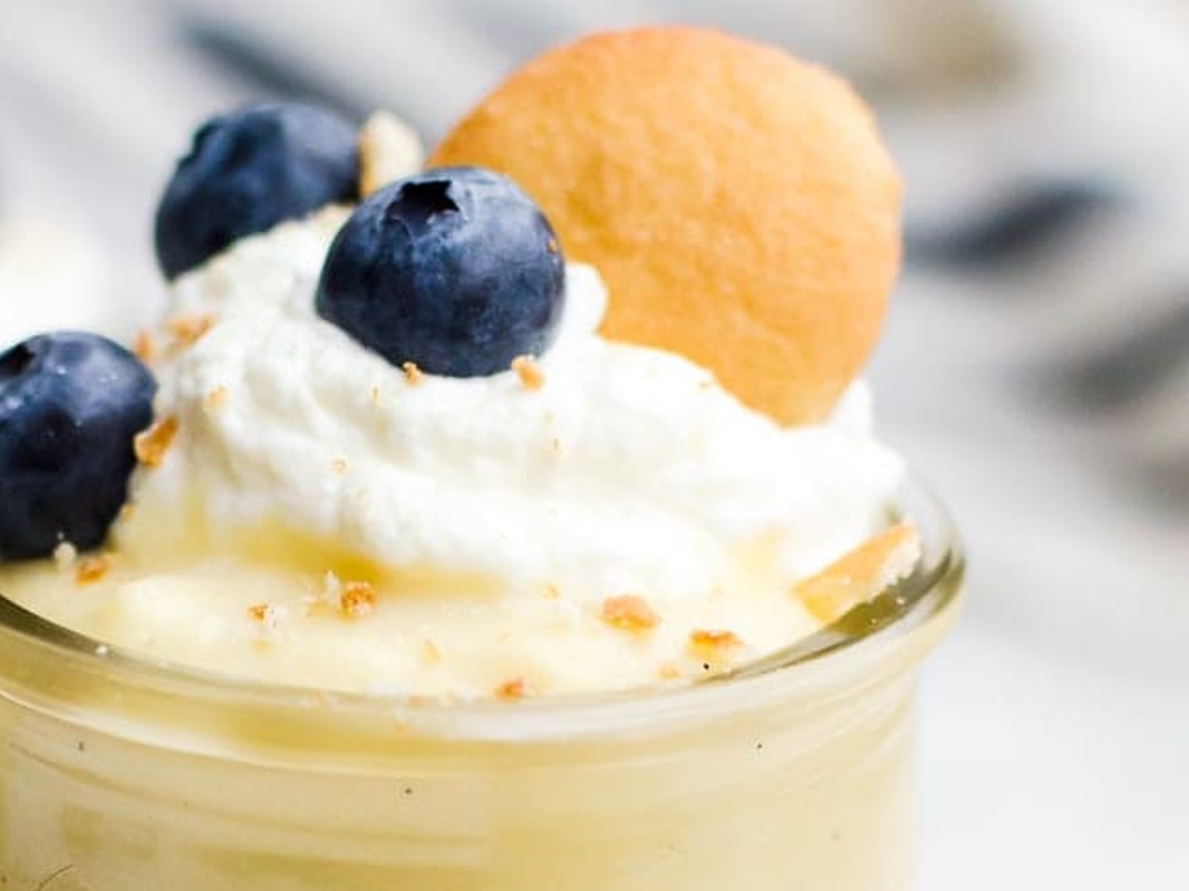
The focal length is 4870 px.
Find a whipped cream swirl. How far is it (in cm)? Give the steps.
Position in the image: (479, 453)
Endpoints: (161, 409), (895, 509)
Apparent size = √((895 - 161)² + (509 - 409)²) = 741 px
Actual size ≈ 5.0 cm
Distance = focal length · actual size / apparent size = 4870 · 5.0 / 741 = 32.9 cm
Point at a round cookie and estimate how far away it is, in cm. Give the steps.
Position in the image: (705, 201)
Endpoints: (523, 67), (878, 328)
Apparent size = √((878 - 523)² + (328 - 67)²) = 441 px
Actual size ≈ 3.1 cm
Distance = focal length · actual size / apparent size = 4870 · 3.1 / 441 = 34.2 cm
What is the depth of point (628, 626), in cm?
32.6
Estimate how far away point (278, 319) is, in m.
0.34
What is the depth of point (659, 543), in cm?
33.0
